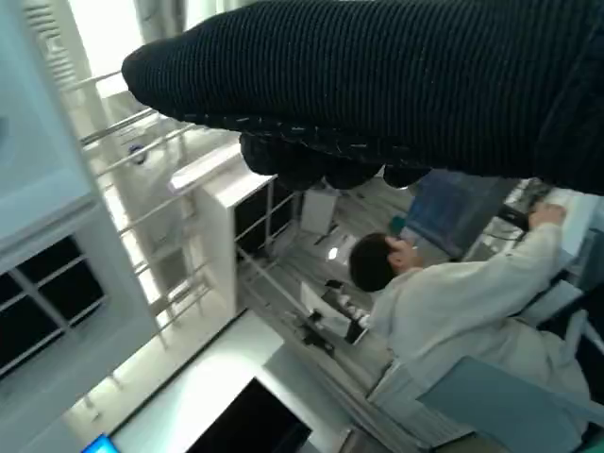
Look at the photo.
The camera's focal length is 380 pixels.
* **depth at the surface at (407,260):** 121 cm
